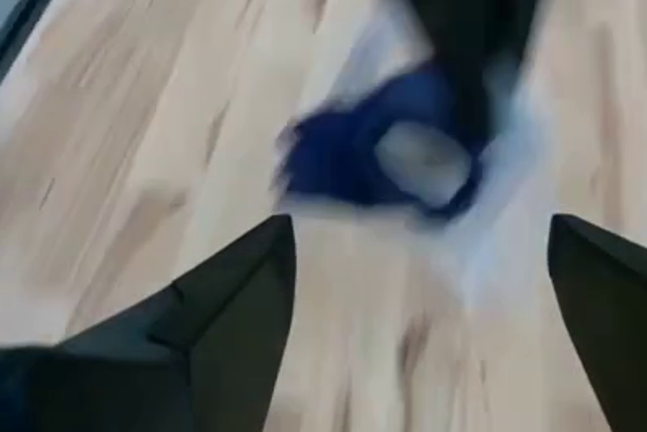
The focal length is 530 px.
1. Guess how far the bandage located at (x=382, y=158) is from the lens. [inches]
6.1 inches
2. Shift needed to aim at the bandage located at (x=382, y=158), excluding any forward motion? [inches]
Left: 0.4 inches and up: 0.0 inches
